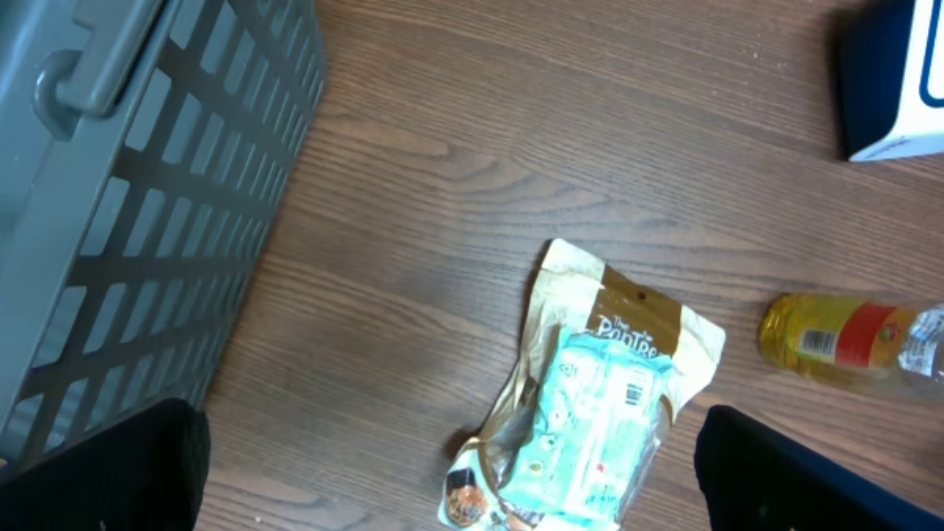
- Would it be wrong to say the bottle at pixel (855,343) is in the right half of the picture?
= no
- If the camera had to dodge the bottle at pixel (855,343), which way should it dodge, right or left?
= left
